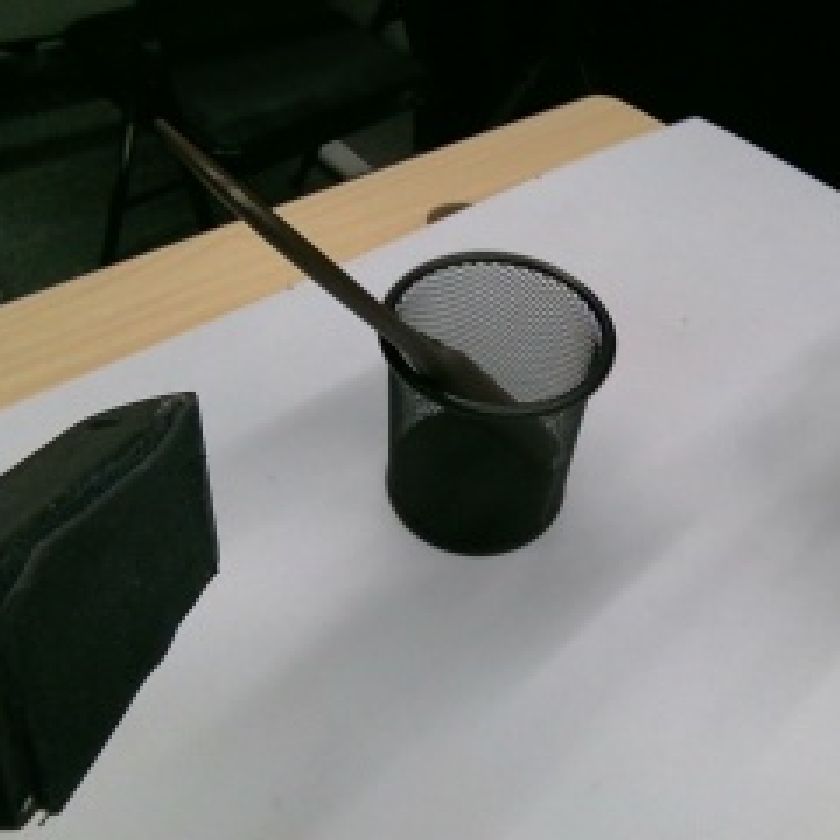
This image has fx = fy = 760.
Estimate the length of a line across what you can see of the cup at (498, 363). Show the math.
True size ~ 12.6 cm
Endpoints: (498, 253), (498, 551)
Apparent size = 551 - 253 = 298 px
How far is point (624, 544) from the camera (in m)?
0.347
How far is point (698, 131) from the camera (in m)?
0.615
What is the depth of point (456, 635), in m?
0.308
